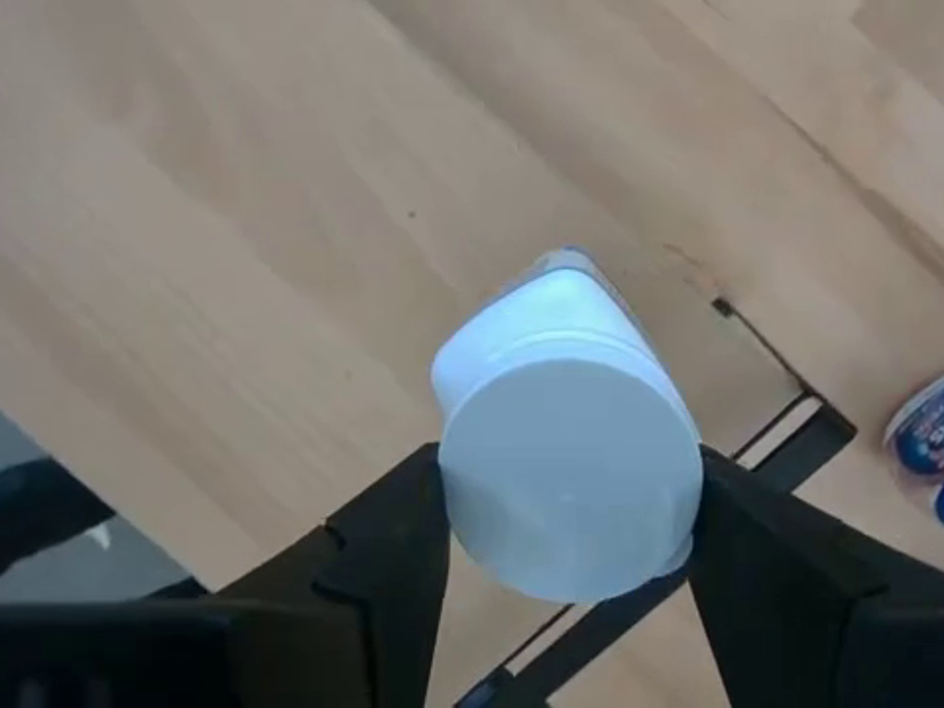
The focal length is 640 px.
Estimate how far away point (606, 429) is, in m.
0.09
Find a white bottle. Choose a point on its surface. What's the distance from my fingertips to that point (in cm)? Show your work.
Where the fingertips would meet: pixel (571, 468), depth ≈ 10.9 cm
White bottle: pixel (567, 449), depth ≈ 9.2 cm
Forward = object depth − fingertip depth = 9.2 − 10.9 = -1.7 cm
Right of the fingertips ≈ -0.2 cm
Down from the fingertips ≈ -0.6 cm
Straight-line distance = √(forward² + right² + down²) = √((-1.7)² + (-0.2)² + (-0.6)²) = 1.8 cm
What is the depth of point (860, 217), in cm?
30.5
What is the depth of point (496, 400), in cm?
9.2
